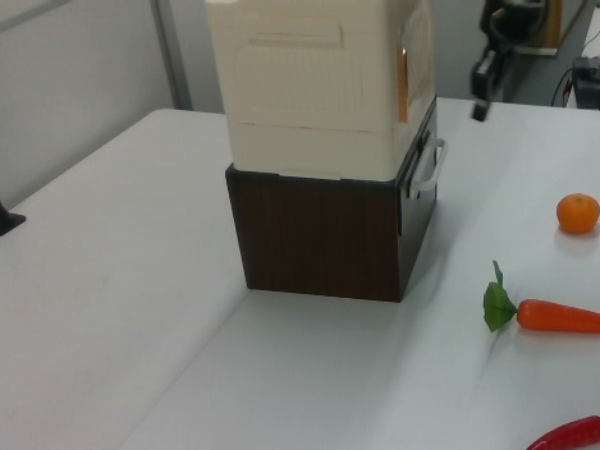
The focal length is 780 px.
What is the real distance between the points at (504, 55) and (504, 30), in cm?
4.4
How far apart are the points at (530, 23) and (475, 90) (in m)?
0.115
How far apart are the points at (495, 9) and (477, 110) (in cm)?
15.2
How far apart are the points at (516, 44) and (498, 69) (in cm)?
4.8
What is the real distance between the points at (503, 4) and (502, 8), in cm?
1.5
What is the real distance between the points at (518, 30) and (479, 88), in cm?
9.9
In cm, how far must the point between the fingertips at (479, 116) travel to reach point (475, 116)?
0.9
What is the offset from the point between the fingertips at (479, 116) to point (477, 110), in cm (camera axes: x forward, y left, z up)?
-1.8, 0.3, 0.5
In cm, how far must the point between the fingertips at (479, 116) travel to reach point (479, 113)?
1.9
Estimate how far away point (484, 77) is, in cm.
104.7
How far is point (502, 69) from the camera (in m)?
1.076
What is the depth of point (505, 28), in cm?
102.6
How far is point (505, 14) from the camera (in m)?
1.019
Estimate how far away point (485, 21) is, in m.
1.039
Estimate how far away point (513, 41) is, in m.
1.037
